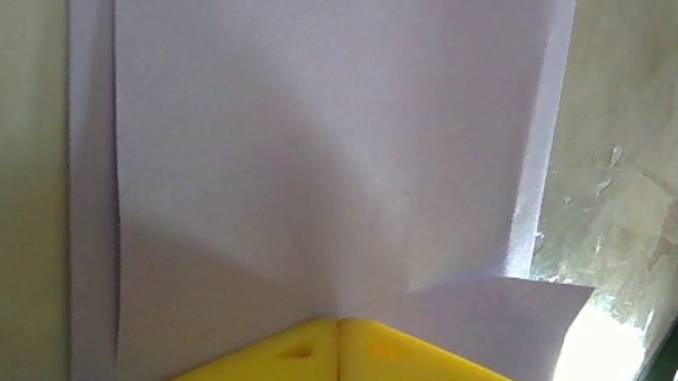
In the gripper's frame, the lavender paper at (x=343, y=31) sits relative to its pointing line, up or down, at 4.8 centimeters up.
From where the picture was taken, the lavender paper at (x=343, y=31) is about 8.1 centimeters away.
